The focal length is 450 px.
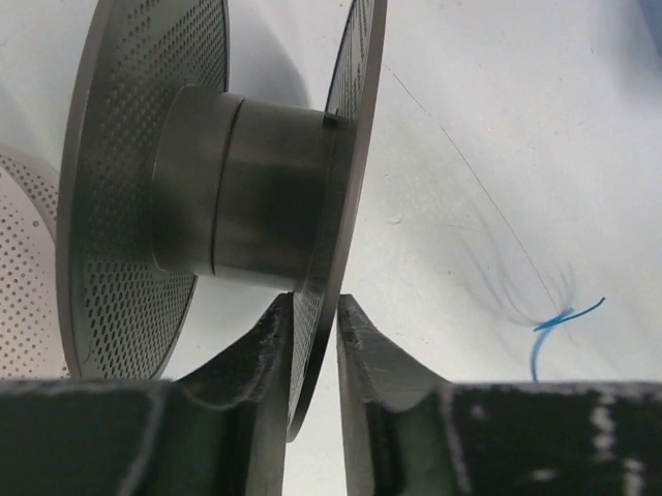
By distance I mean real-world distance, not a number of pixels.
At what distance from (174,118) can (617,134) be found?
0.307 m

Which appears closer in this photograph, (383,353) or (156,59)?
(383,353)

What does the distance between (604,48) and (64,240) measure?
0.359m

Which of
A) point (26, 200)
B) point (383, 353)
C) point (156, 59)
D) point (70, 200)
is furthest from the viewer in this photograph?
point (26, 200)

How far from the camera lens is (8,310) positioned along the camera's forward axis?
8.72 inches

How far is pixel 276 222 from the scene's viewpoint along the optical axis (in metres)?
0.169

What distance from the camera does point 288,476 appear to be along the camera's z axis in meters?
0.312

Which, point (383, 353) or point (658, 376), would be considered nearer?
point (383, 353)

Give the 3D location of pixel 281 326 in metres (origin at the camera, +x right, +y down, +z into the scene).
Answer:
(-0.013, 0.020, 0.113)

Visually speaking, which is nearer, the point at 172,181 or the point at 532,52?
the point at 172,181

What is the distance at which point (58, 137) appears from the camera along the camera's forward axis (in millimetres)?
282

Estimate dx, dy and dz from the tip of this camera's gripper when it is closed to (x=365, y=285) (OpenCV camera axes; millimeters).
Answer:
(29, 7, 160)

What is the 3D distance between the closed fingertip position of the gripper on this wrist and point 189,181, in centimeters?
6.7

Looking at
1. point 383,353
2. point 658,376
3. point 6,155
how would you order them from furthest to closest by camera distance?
1. point 658,376
2. point 6,155
3. point 383,353

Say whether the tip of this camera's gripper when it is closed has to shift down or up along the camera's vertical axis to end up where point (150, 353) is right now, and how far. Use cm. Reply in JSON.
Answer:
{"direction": "down", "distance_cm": 2.4}

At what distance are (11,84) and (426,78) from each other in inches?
10.66

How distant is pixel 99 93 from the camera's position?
12.4cm

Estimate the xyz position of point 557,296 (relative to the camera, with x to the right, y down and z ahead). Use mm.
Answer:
(163, 35, 324)

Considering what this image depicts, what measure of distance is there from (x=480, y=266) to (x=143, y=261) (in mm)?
232

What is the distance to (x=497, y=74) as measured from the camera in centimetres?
31.0

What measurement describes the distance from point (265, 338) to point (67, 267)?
61mm

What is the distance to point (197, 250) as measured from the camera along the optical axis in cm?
17.5

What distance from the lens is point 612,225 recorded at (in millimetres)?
325

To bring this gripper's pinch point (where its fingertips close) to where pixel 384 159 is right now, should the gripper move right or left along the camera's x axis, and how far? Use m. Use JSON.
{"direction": "right", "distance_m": 0.041}

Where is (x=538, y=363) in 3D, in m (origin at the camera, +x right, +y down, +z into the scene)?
(0.151, 0.084, 0.326)

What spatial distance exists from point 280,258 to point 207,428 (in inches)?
5.15

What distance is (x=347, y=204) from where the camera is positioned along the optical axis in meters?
0.111
